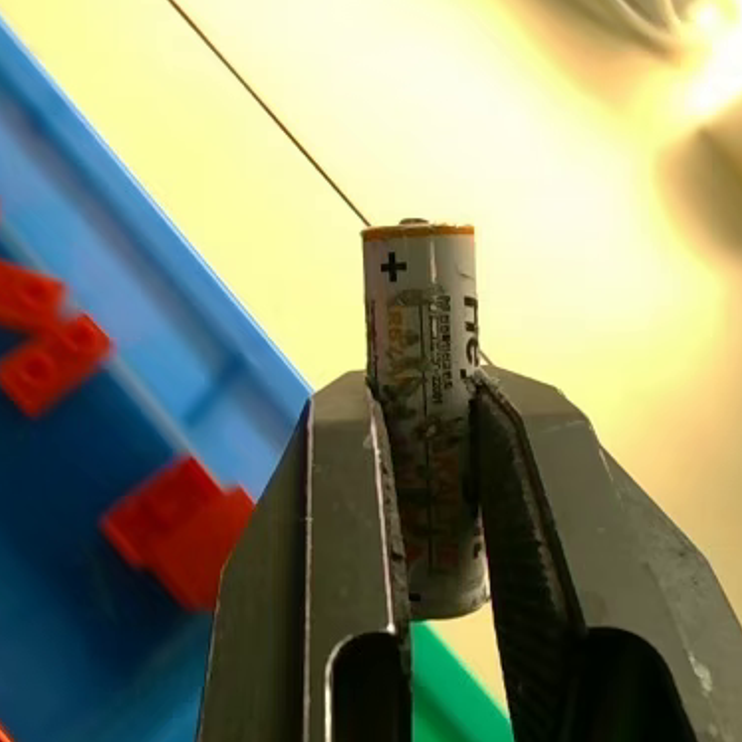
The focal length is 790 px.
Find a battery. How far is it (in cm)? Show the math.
Position in the image: (417, 262)
Edges: (417, 220), (433, 617)
Size in the image = sqrt((433 - 417)^2 + (617 - 220)^2) = 397 px
Actual size: about 4.8 cm
Depth = focal length * actual size / size in the image = 790 * 4.8 / 397 = 9.6 cm
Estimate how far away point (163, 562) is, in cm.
18.7
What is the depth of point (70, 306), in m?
0.21
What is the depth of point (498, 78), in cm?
37.0
